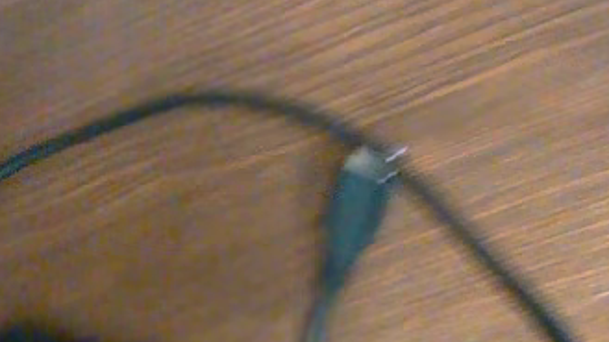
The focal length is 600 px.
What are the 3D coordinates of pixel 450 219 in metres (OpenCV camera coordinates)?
(0.050, 0.016, 0.200)

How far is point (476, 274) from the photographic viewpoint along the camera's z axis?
193 millimetres

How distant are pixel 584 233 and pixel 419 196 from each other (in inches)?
2.23

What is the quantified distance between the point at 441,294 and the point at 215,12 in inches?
5.65

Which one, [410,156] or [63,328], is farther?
[63,328]

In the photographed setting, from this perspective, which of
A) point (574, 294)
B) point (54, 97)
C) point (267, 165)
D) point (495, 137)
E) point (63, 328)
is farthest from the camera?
point (54, 97)

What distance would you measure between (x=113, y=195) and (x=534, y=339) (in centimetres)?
17.2

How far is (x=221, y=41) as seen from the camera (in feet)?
0.82

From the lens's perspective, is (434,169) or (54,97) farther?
(54,97)

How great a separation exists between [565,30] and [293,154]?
4.17 inches

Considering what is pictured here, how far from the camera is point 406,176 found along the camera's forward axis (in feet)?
0.69

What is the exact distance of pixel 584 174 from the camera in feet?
0.61

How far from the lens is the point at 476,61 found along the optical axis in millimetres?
208

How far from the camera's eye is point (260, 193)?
0.23 meters

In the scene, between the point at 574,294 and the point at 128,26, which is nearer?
the point at 574,294

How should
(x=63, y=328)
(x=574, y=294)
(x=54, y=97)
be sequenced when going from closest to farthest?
(x=574, y=294), (x=63, y=328), (x=54, y=97)

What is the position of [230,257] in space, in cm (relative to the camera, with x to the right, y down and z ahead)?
(-2.7, 3.3, 23.1)

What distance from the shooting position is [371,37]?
225 millimetres

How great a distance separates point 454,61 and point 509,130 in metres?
0.03

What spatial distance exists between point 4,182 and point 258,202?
0.12 m

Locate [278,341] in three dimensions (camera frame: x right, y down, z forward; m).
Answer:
(-0.009, 0.061, 0.217)

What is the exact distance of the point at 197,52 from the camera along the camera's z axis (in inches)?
10.00

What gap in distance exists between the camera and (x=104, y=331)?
246 millimetres
